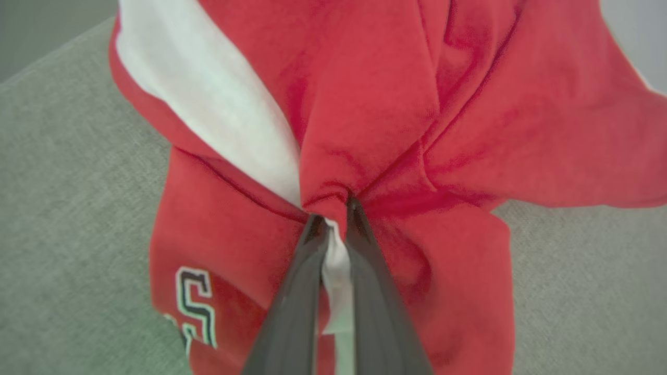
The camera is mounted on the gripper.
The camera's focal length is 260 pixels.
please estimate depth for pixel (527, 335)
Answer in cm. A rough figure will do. 12
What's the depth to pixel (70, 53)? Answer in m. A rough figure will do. 0.09
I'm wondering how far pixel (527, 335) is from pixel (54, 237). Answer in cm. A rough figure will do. 20
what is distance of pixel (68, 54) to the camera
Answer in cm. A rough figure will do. 9
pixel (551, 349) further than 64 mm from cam yep
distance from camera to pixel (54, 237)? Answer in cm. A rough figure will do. 8
